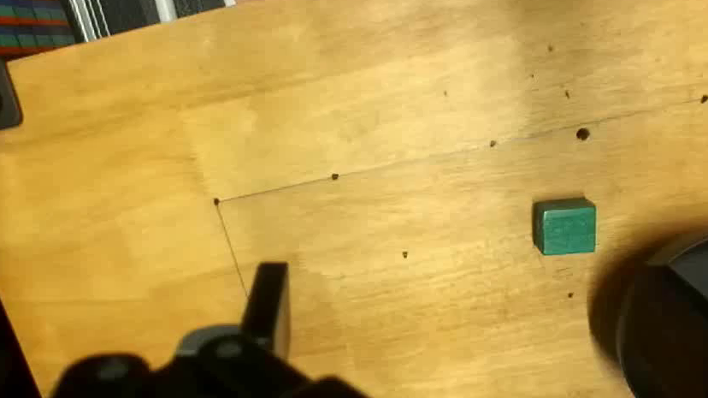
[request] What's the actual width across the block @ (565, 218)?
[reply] 0.046 m
